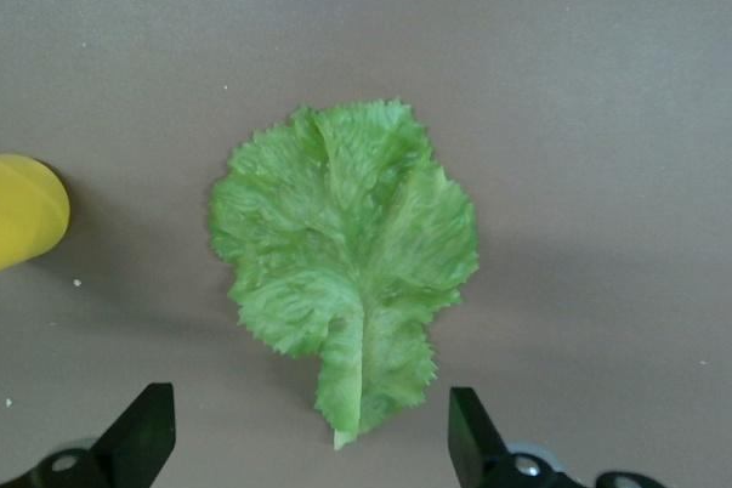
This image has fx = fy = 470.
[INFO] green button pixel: No green button in this image.
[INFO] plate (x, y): Not visible.
